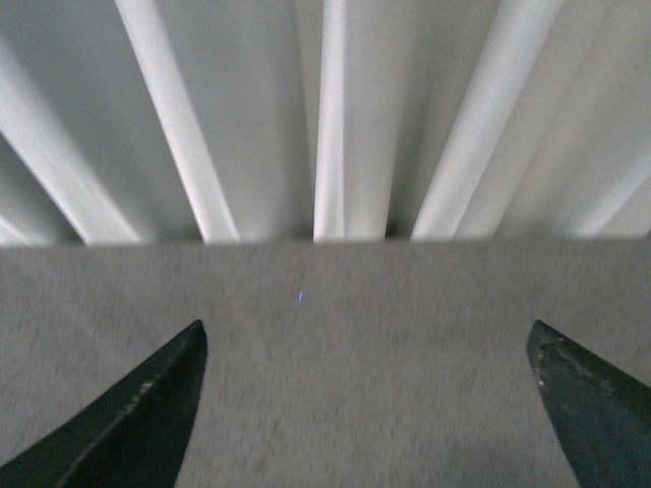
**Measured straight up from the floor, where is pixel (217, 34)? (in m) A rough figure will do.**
0.25

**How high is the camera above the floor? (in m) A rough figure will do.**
0.37

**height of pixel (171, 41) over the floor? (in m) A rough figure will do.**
0.25

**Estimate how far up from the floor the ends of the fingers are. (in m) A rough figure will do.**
0.28

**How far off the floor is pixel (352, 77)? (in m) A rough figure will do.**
0.23

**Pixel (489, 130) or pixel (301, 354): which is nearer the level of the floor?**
pixel (301, 354)

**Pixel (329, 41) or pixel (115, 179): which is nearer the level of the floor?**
pixel (115, 179)

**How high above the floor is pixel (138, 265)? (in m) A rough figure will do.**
0.00

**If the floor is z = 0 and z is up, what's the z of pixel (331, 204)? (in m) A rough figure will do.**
0.07

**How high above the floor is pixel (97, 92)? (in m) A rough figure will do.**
0.19

